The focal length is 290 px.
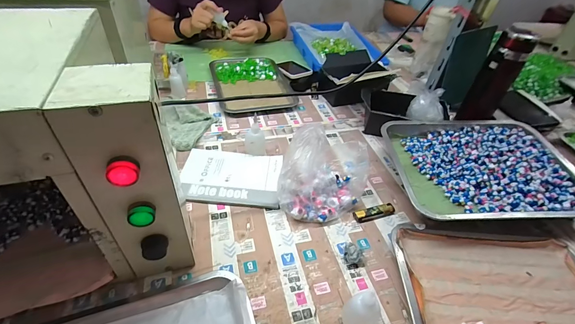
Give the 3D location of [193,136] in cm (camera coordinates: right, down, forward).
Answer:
(-21.0, -5.7, 64.6)

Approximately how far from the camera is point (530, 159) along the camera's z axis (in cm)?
55.4

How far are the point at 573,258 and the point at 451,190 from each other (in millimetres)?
196

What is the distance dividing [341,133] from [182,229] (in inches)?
18.14

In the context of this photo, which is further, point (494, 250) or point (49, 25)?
point (494, 250)

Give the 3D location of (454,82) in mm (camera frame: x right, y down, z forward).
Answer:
(397, -189, 689)

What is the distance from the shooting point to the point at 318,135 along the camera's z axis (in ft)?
1.73

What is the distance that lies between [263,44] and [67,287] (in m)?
0.93

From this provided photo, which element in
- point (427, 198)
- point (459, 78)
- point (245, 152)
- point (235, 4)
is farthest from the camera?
point (235, 4)

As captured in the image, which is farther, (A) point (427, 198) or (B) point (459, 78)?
(B) point (459, 78)

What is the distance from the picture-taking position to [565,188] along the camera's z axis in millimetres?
505

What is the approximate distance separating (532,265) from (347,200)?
30.4 centimetres

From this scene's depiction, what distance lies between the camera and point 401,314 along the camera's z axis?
0.41m

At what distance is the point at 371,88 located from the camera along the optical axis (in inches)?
28.32

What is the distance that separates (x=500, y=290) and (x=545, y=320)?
5.8cm

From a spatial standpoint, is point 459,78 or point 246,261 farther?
point 459,78

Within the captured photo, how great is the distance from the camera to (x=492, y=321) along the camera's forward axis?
1.314 feet

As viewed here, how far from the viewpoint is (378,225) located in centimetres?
51.5

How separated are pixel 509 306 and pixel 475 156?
0.911ft

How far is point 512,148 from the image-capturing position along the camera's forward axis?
0.57m

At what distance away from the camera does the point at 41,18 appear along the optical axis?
0.37 m

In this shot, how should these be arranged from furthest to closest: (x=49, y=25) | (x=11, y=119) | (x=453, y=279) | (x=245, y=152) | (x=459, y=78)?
(x=459, y=78), (x=245, y=152), (x=453, y=279), (x=49, y=25), (x=11, y=119)

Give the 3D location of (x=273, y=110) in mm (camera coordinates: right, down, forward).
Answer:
(-38, -135, 765)
